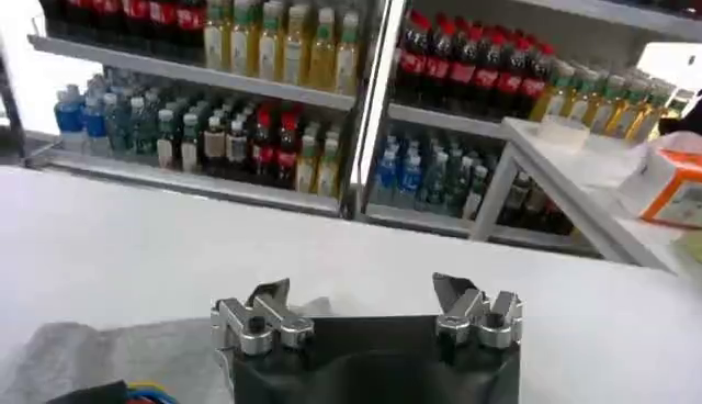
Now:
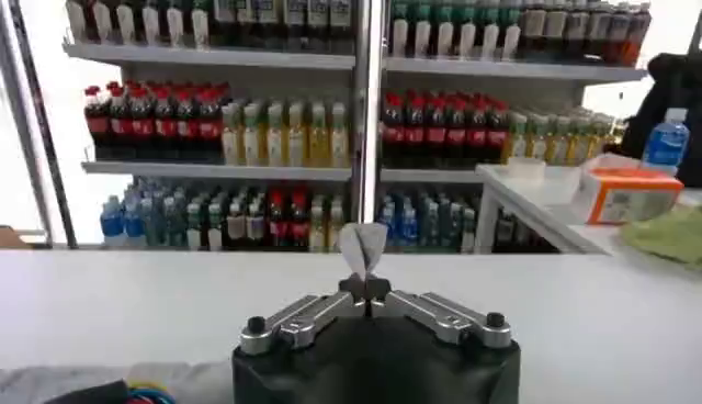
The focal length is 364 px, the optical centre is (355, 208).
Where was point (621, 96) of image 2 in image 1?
[691, 60]
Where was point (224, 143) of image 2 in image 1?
[206, 39]
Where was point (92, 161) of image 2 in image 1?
[43, 37]
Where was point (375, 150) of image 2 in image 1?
[387, 80]
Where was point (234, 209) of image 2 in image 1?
[213, 123]
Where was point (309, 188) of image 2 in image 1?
[304, 112]
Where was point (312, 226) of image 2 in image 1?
[301, 157]
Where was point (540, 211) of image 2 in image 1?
[578, 192]
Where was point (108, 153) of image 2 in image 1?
[62, 29]
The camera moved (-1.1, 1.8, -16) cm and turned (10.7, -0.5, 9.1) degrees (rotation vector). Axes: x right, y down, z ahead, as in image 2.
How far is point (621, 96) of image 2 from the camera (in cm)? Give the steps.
Same point in image 1: (691, 60)
Lens distortion: small
Without the rotation = (691, 60) rotated by (-10.7, 0.5, -9.1) degrees = (653, 86)
Shift in x = 653 − 621 = 32 px
Pixels from centre = 653 − 355 = 298 px
Depth = (focal length × move right − pixels from centre × move ahead) ÷ shift = (364 × (-1.1) − 298 × (-16)) ÷ 32 = (-400.4 − (-4768)) ÷ 32 = 4367.6 ÷ 32 = 136.5 cm
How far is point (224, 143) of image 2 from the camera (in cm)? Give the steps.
Same point in image 1: (206, 39)
Lens distortion: small
Without the rotation = (206, 39) rotated by (-10.7, 0.5, -9.1) degrees = (200, 139)
Shift in x = 200 − 224 = -24 px
Pixels from centre = 200 − 355 = -155 px
Depth = (focal length × move right − pixels from centre × move ahead) ÷ shift = (364 × (-1.1) − (-155) × (-16)) ÷ (-24) = (-400.4 − 2480) ÷ (-24) = -2880.4 ÷ (-24) = 120.0 cm
